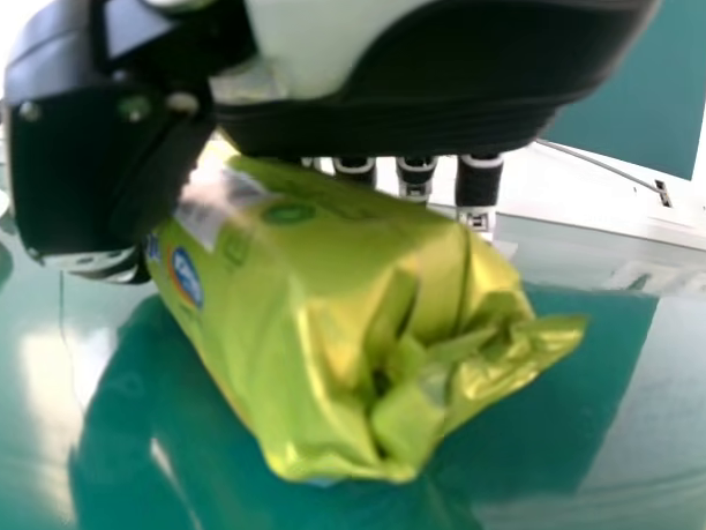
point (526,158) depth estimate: 0.485 metres
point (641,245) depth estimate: 0.461 metres
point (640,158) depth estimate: 0.549 metres
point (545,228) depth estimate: 0.453 metres
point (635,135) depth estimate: 0.538 metres
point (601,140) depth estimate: 0.537 metres
